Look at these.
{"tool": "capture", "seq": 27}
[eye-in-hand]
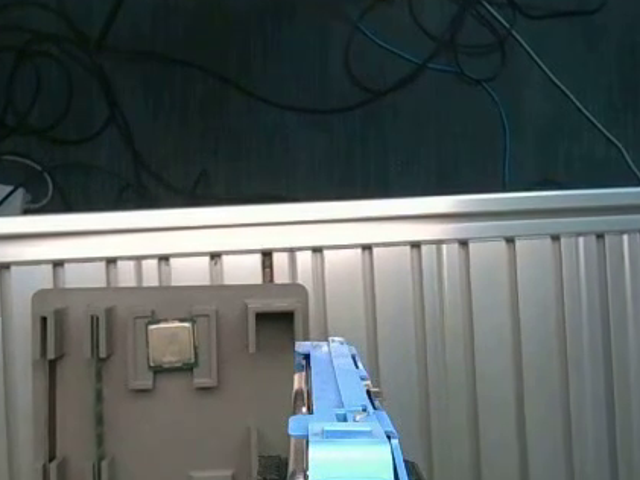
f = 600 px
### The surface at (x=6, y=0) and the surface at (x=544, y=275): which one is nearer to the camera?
the surface at (x=544, y=275)

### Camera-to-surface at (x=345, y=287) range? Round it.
Roughly 0.48 m from the viewpoint.

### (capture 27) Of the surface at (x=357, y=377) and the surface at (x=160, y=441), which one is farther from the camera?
The surface at (x=160, y=441) is more distant.

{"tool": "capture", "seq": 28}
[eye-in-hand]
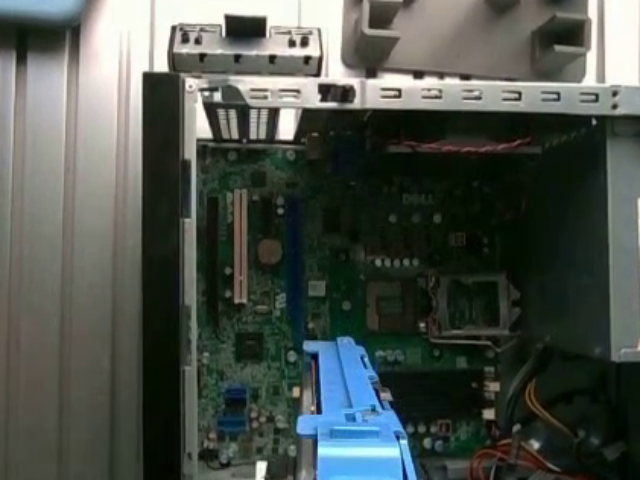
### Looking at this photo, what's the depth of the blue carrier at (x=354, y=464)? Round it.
Around 0.12 m.

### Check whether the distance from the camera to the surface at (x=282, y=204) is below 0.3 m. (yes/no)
No.

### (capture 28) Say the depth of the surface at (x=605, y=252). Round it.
0.35 m, roughly.

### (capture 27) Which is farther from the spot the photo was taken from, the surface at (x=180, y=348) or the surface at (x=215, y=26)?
The surface at (x=215, y=26) lies farther out.

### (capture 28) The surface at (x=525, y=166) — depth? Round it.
I'd estimate 0.45 m.

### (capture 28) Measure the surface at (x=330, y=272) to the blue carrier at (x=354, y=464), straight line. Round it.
Estimated: 0.35 m.

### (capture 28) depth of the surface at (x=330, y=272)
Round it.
Depth: 0.47 m.

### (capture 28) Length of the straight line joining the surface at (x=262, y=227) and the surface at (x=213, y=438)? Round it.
Close to 0.16 m.

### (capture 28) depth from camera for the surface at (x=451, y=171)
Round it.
About 0.48 m.

